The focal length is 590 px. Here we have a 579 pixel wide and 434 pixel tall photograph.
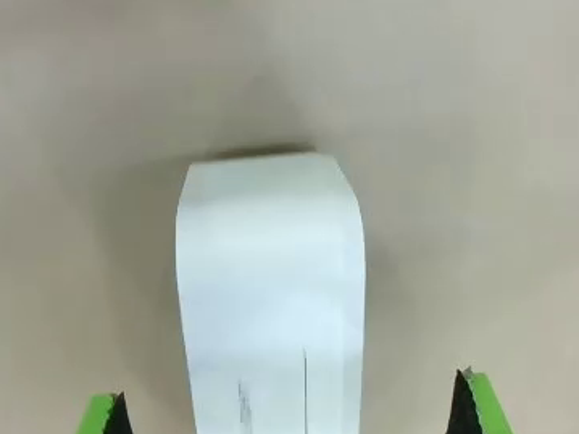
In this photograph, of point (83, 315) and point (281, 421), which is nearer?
point (281, 421)

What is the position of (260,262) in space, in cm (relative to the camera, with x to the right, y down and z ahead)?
(-0.7, 1.1, 14.1)

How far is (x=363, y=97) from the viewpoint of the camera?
20.3 cm

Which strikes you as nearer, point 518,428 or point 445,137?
point 445,137

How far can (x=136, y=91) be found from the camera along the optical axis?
0.632ft

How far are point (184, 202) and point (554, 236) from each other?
161mm

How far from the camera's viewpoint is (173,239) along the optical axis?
0.696ft

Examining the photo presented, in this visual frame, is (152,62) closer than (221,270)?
No

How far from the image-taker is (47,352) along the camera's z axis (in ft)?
0.730

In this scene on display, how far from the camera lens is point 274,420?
15.6 centimetres

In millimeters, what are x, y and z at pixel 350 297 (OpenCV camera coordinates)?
(15, 20, 145)

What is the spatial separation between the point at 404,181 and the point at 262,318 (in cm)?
9.5

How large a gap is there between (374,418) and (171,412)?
91 mm

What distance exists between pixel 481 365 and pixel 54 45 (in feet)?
0.720

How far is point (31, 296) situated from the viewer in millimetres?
213

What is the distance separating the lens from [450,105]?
0.682 ft

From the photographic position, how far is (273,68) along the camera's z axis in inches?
7.72
